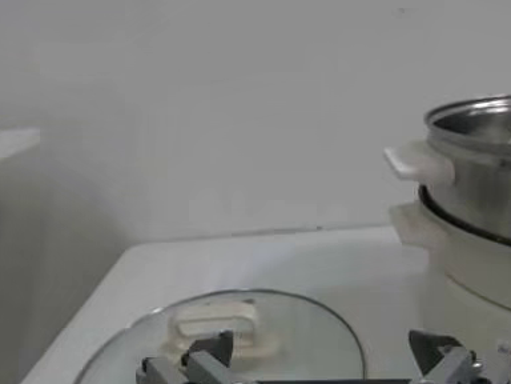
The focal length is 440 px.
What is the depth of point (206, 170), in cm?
70.0
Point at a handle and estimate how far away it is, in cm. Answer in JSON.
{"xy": [418, 164], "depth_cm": 36.3}
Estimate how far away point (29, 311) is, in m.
0.789
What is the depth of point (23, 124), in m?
0.662
